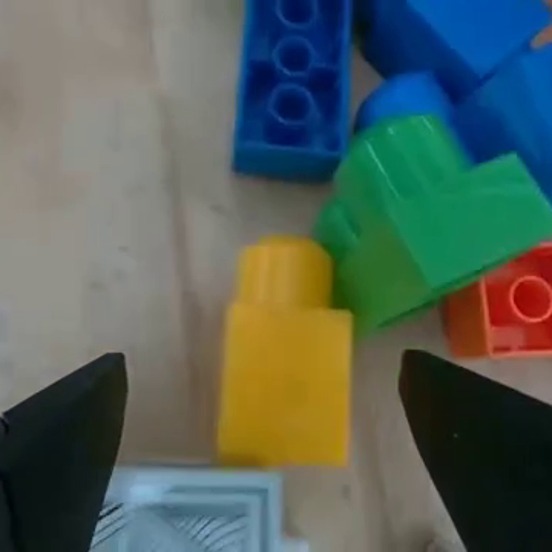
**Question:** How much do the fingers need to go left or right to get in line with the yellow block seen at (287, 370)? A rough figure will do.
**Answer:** right: 8mm

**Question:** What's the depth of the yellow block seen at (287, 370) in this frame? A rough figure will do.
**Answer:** 125mm

